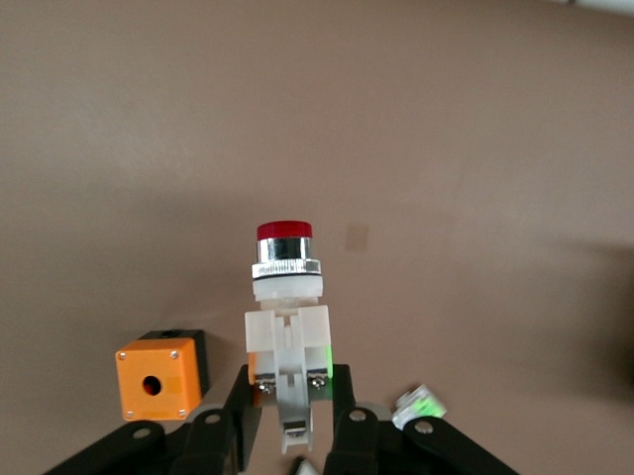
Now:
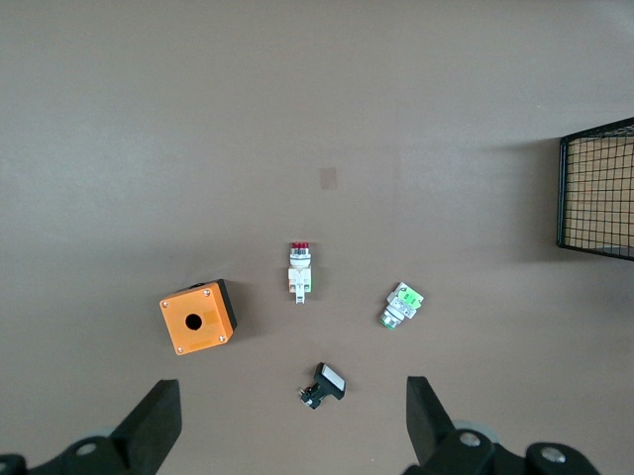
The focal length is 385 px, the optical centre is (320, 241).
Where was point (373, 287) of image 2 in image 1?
[384, 382]
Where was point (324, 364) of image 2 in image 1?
[304, 460]
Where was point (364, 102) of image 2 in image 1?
[422, 153]
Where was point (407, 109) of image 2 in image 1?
[476, 173]
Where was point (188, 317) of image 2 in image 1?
[147, 378]
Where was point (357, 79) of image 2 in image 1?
[419, 123]
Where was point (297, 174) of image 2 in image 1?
[320, 225]
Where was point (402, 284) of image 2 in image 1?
[422, 388]
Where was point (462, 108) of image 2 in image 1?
[546, 186]
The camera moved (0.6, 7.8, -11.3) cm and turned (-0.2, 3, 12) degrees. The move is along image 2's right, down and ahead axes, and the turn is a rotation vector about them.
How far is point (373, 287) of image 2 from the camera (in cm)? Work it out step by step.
In image 1: (384, 382)
Lens distortion: small
Corrected for the turn = (384, 382) rotated by (0.2, -3, -12) degrees = (391, 365)
Parallax in y = 365 - 287 = 78 px
Pixels from centre = 365 - 241 = 124 px
Depth = (focal length · move down - pixels from centre · move ahead) / parallax = (385 · 7.8 - 124 · (-11.3)) / 78 = (3003 - (-1401.2)) / 78 = 4404.2 / 78 = 56.5 cm
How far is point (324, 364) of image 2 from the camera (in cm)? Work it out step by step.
In image 1: (304, 460)
Lens distortion: small
Corrected for the turn = (304, 460) rotated by (0.2, -3, -12) degrees = (330, 459)
Parallax in y = 459 - 364 = 95 px
Pixels from centre = 459 - 241 = 218 px
Depth = (focal length · move down - pixels from centre · move ahead) / parallax = (385 · 7.8 - 218 · (-11.3)) / 95 = (3003 - (-2463.4)) / 95 = 5466.4 / 95 = 57.5 cm
